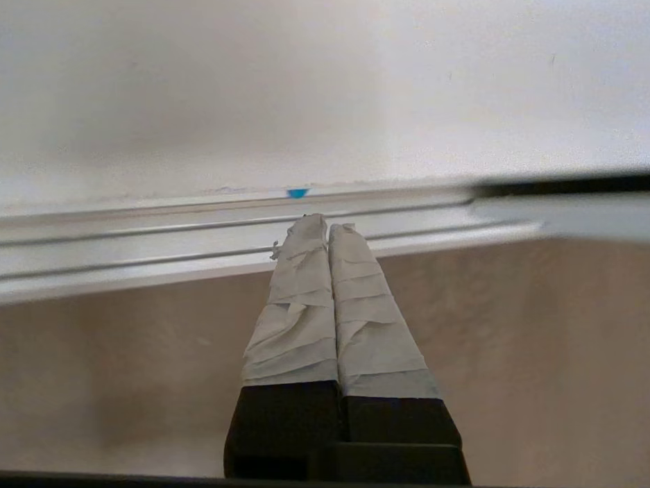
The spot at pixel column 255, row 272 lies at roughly 63.8 cm from the camera.
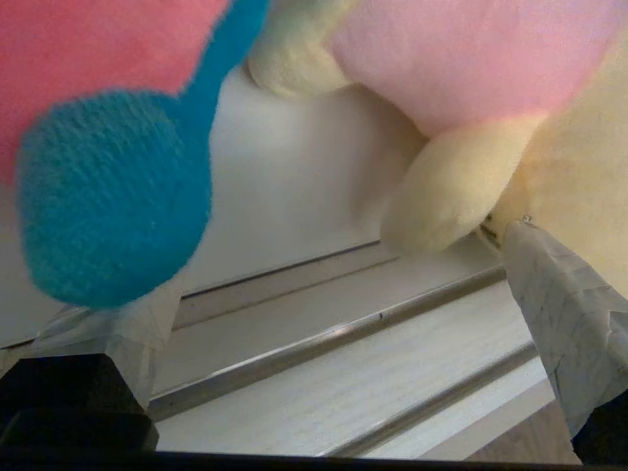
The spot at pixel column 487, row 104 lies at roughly 12.9 cm from the camera.
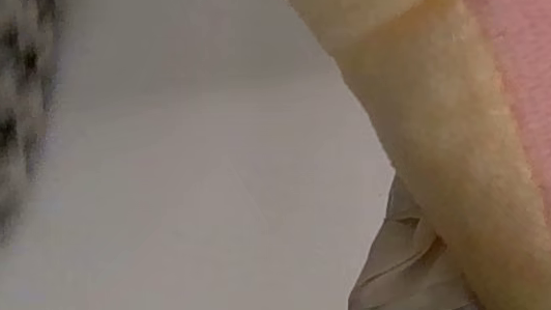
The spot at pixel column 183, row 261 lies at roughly 22.3 cm from the camera.
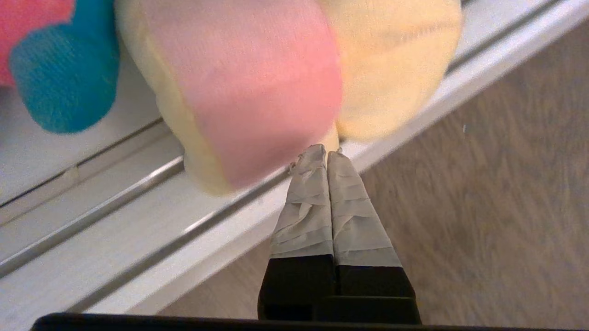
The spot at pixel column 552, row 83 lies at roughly 37.2 cm from the camera.
